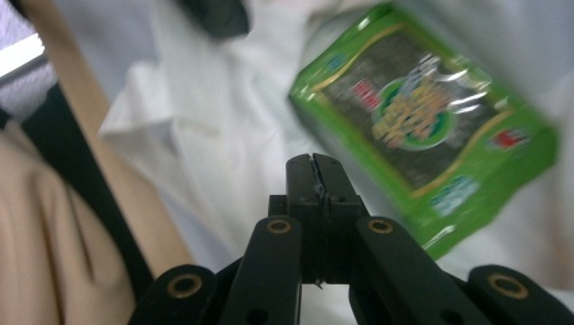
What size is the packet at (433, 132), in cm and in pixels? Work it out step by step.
Physical size ≈ 14.8 cm
Edges: (341, 36), (503, 204)
Size in pixels = √((503 - 341)² + (204 - 36)²) = 233 px
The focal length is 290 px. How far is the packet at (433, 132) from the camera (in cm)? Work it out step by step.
Distance from the camera = focal length · physical size / size in pixels = 290 · 14.8 / 233 = 18.4 cm
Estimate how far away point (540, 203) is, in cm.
18.1
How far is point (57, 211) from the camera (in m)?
0.264
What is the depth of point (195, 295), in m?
0.054
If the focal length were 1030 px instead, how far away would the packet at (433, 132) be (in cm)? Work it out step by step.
Distance from the camera = focal length · physical size / size in pixels = 1030 · 14.8 / 233 = 65.4 cm
